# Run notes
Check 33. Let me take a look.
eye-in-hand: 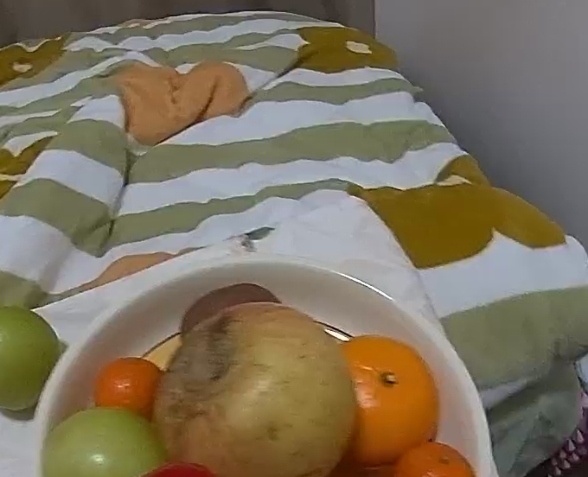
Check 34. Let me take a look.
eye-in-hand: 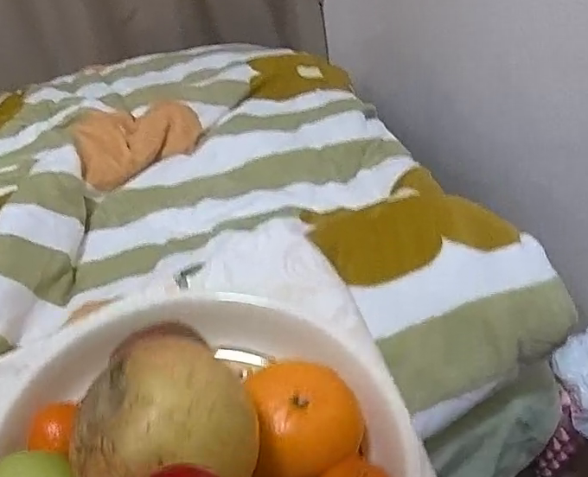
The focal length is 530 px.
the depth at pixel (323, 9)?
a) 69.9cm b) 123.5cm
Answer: b
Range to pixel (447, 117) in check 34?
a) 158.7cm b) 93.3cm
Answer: b
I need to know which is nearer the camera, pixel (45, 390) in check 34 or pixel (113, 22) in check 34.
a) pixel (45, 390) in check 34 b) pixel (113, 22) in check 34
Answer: a
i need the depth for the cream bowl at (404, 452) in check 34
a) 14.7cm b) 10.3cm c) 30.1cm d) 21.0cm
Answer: d
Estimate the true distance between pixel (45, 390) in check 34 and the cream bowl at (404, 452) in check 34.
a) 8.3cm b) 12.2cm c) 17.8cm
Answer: c
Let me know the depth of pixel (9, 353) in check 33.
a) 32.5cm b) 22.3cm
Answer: b
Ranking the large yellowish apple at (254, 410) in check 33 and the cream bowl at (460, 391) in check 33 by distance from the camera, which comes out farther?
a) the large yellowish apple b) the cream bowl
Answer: b
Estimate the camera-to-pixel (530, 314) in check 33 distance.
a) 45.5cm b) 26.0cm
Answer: a
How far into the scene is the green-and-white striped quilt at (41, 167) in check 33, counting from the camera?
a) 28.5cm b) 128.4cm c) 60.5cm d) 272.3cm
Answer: c
